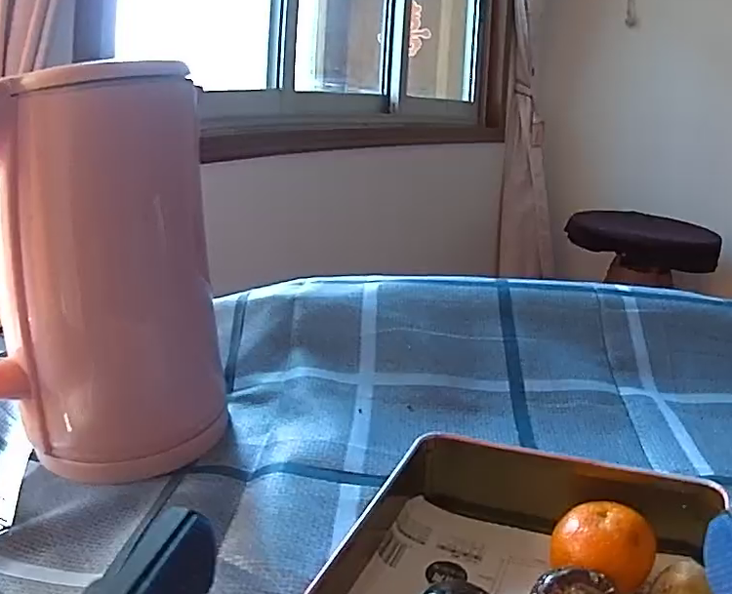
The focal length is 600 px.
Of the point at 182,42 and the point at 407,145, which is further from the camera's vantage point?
the point at 407,145

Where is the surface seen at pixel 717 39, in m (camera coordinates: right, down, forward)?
(1.431, -1.135, 2.037)

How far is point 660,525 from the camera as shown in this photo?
0.803ft

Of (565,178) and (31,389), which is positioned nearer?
(31,389)

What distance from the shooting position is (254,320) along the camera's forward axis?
0.461 m

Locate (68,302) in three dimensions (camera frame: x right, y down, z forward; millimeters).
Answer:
(-161, 0, 293)

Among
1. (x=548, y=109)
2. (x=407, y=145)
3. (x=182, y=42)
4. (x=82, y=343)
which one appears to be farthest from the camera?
(x=548, y=109)

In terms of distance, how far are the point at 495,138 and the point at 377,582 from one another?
7.599 ft

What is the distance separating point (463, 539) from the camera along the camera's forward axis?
0.269 m

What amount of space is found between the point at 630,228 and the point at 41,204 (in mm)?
2082

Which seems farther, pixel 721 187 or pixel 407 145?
pixel 721 187

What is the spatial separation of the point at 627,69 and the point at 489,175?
80.1cm

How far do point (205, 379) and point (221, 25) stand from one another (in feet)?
3.930

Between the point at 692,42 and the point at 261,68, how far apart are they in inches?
72.22

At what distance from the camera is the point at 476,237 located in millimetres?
2387

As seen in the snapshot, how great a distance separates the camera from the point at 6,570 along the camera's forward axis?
0.233m

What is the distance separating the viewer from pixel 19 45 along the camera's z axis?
0.739 m

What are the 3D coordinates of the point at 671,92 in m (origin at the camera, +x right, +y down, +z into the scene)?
(1.273, -0.913, 2.221)

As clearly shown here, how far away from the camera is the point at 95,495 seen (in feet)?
0.980

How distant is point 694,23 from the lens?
2.078m

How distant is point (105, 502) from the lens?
292mm

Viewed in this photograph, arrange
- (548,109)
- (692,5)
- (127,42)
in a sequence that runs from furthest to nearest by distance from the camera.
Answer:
(548,109), (692,5), (127,42)

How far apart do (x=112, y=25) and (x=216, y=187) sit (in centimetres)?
43.2
